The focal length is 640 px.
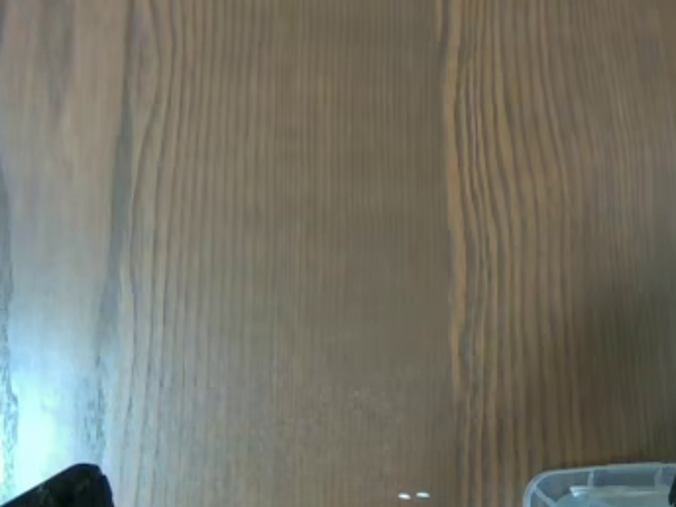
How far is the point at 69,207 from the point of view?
364mm

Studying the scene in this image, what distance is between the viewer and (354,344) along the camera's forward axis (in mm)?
368

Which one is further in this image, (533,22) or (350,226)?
(533,22)

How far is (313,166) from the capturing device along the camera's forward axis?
38.8cm

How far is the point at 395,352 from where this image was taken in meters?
0.371

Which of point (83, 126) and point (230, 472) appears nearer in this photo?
point (230, 472)

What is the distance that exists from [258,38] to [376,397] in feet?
0.752

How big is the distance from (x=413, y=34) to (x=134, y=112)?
0.181 meters

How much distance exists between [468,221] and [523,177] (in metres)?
0.049

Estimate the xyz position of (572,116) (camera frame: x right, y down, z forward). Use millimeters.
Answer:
(158, -92, 420)

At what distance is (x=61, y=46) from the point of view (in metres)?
0.382

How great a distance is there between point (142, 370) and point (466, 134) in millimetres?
240

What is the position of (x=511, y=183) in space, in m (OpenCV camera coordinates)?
(0.112, -0.045, 0.403)

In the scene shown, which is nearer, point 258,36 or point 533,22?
point 258,36

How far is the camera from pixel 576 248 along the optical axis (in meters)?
0.400

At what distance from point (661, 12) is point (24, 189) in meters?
0.436

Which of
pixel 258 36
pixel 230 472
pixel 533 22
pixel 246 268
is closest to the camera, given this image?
pixel 230 472

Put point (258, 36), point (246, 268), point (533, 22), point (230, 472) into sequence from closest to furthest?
1. point (230, 472)
2. point (246, 268)
3. point (258, 36)
4. point (533, 22)

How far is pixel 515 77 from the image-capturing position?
0.420 meters

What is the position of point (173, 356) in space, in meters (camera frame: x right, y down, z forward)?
(-0.088, 0.056, 0.354)

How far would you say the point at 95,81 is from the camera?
380 millimetres

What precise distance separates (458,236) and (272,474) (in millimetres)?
177

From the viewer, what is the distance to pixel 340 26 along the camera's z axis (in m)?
0.410
